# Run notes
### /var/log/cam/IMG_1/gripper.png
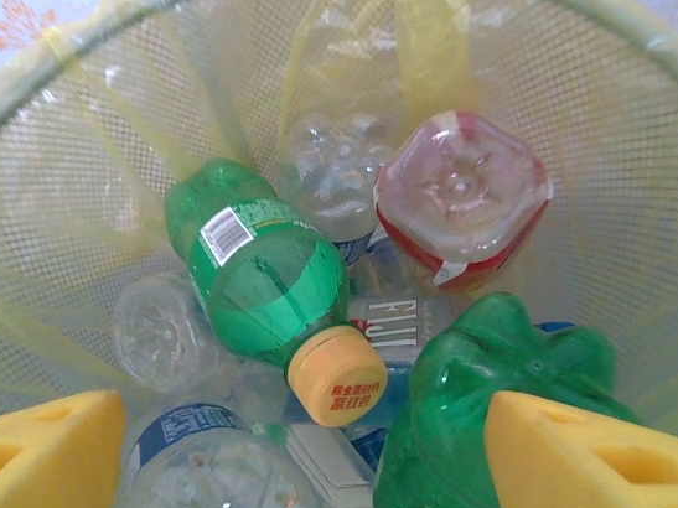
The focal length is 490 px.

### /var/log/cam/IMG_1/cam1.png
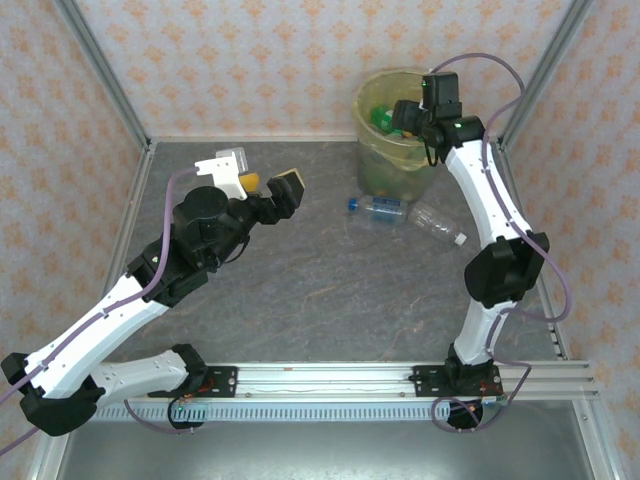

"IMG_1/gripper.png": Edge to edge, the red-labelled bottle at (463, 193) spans 6.1 cm.
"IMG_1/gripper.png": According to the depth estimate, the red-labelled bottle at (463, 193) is 18.3 cm from the camera.
